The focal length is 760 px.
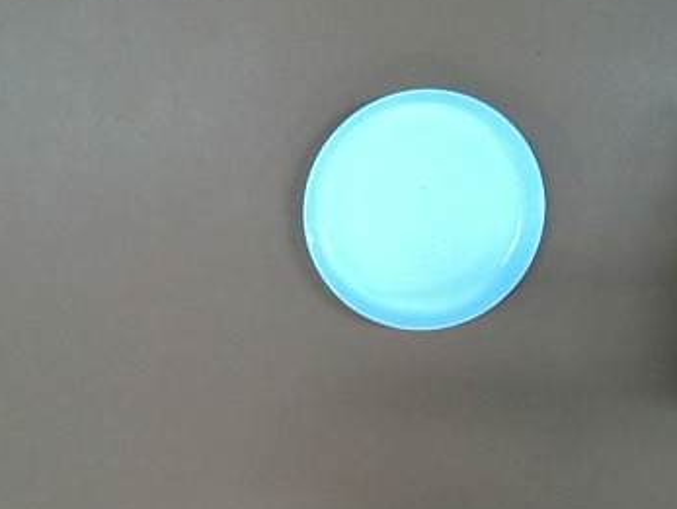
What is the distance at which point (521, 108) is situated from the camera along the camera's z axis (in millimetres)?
605

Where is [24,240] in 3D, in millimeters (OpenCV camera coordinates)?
(-259, -11, 609)

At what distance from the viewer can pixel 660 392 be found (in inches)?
24.89

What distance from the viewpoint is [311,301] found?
0.619 metres

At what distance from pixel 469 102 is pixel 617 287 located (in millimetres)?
192

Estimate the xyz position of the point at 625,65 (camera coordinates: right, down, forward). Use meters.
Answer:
(0.216, -0.142, 0.603)

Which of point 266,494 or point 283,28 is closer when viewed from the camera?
point 283,28

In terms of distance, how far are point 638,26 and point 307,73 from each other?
251mm

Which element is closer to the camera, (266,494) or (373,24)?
(373,24)

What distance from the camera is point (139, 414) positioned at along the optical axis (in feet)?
2.055

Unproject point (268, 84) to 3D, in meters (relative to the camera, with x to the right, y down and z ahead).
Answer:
(-0.056, -0.131, 0.600)

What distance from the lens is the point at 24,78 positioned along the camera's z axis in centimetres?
59.5

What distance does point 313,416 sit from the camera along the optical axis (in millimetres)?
629

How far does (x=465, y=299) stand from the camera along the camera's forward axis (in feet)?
2.000

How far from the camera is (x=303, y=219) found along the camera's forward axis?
24.08 inches

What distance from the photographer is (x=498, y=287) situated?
60.6 centimetres

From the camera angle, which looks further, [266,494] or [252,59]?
[266,494]

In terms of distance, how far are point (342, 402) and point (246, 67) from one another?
0.922 ft

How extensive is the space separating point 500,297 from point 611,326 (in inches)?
3.92

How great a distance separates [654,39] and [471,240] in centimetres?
20.1

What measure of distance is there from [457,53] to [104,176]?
292 millimetres
